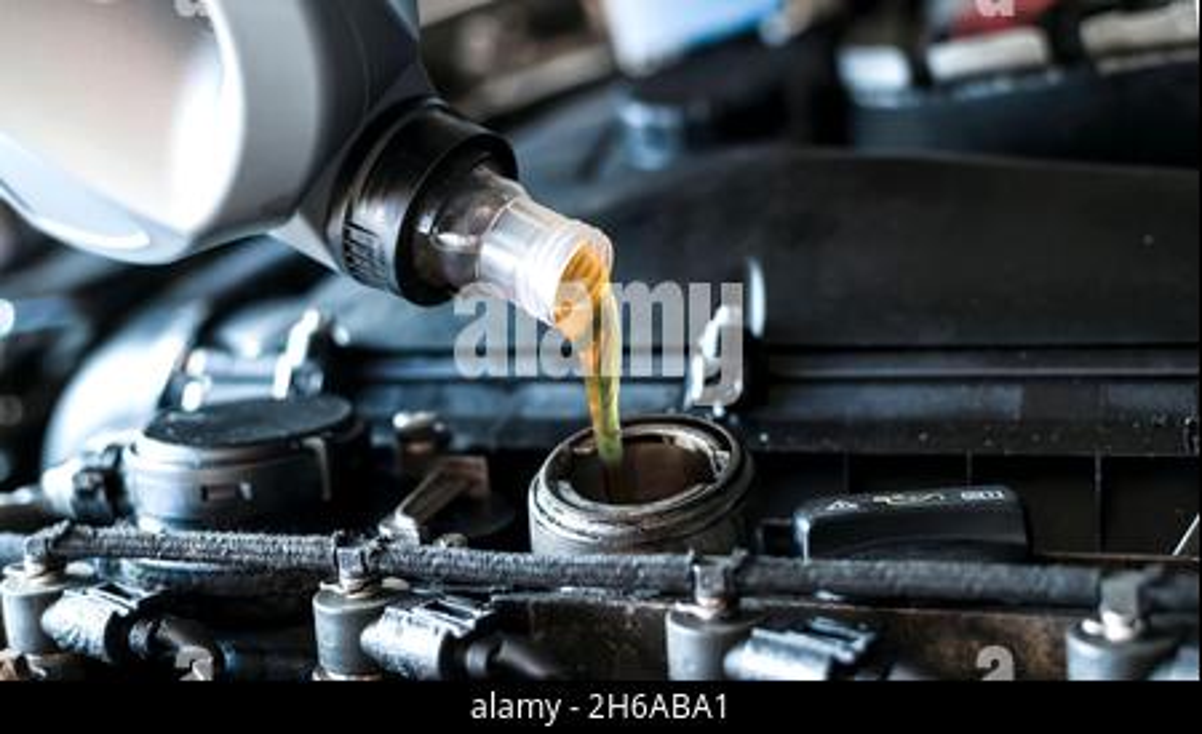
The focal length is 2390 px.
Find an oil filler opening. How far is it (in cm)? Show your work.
Location: (653, 497)
Edges: (532, 511), (751, 476)
Span in pixels = sqrt((751 - 532)^2 + (511 - 476)^2) = 222 px
Actual span ≈ 5.6 cm
Depth = focal length * actual span / span in pixels = 2390 * 5.6 / 222 = 60.3 cm
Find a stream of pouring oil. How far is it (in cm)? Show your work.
Location: (596, 356)
Edges: (583, 252), (618, 500)
Span in pixels = sqrt((618 - 583)^2 + (500 - 252)^2) = 250 px
Actual span ≈ 6.5 cm
Depth = focal length * actual span / span in pixels = 2390 * 6.5 / 250 = 62.1 cm
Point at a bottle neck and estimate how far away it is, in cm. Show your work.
Location: (455, 220)
Edges: (351, 177), (607, 265)
Span in pixels = sqrt((607 - 351)^2 + (265 - 177)^2) = 271 px
Actual span ≈ 6.8 cm
Depth = focal length * actual span / span in pixels = 2390 * 6.8 / 271 = 60.0 cm
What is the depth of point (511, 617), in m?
0.605
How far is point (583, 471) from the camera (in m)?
0.627
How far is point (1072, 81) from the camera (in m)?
0.870
